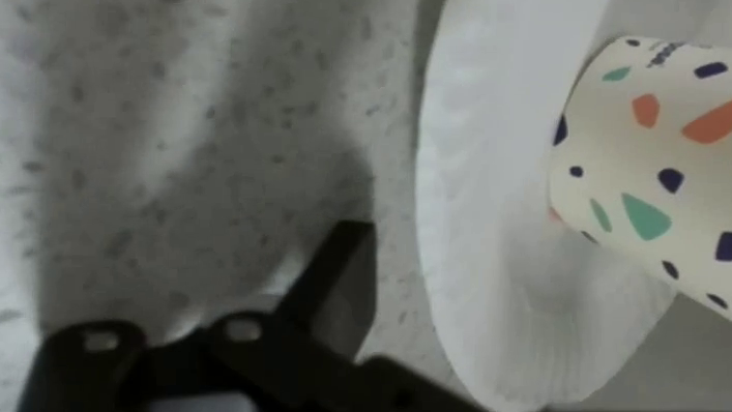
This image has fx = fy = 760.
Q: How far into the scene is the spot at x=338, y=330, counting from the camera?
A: around 12.5 centimeters
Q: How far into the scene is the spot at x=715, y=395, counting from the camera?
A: around 49.6 centimeters
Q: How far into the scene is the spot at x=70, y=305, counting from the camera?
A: around 11.3 centimeters
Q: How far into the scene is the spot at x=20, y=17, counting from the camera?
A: around 9.2 centimeters
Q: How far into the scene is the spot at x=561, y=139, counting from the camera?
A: around 20.1 centimeters
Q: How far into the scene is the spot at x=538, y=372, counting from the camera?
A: around 23.7 centimeters
